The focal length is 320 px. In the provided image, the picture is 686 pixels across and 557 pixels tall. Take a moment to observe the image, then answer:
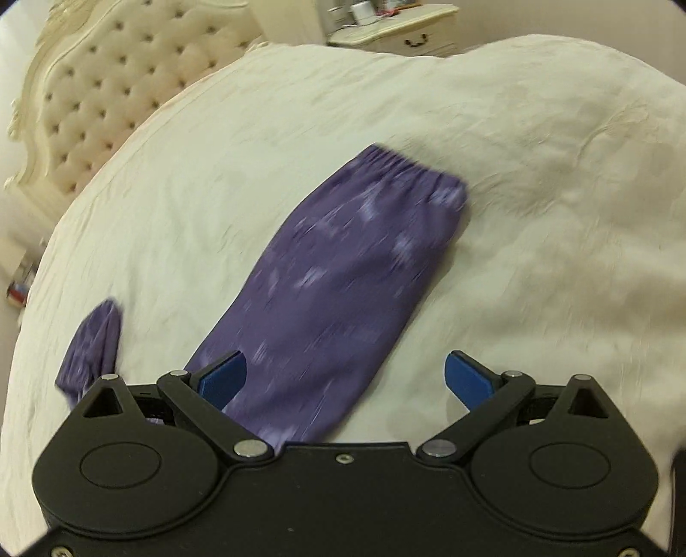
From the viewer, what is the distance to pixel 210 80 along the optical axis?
3.208ft

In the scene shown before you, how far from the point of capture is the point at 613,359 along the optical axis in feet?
0.354

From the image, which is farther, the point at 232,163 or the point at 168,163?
the point at 168,163

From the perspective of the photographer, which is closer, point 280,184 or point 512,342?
point 512,342

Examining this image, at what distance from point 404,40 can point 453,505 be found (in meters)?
1.286

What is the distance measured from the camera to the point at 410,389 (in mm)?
154

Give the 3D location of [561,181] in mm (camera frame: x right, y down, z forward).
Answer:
(122, -59, 148)

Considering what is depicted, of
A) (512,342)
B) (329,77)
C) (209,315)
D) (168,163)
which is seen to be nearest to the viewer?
(512,342)

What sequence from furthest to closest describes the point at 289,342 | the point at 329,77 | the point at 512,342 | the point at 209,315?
1. the point at 329,77
2. the point at 209,315
3. the point at 289,342
4. the point at 512,342

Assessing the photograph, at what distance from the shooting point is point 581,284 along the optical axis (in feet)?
0.426

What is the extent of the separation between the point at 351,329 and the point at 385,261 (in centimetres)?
4.1

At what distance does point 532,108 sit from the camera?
16.7 cm

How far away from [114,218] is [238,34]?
89.3 cm

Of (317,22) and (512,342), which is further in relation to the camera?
(317,22)

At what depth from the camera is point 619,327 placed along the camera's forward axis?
4.38 inches

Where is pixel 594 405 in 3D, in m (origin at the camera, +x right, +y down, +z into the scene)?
(0.069, 0.034, 0.066)

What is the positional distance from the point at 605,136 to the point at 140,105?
1529 millimetres

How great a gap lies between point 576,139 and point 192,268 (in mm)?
425

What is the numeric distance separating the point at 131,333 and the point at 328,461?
465 millimetres

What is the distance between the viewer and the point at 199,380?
0.094 metres

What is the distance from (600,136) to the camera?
13.4 cm

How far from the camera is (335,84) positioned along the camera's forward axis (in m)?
0.517

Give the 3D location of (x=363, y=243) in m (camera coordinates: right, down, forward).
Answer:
(0.008, -0.023, 0.176)
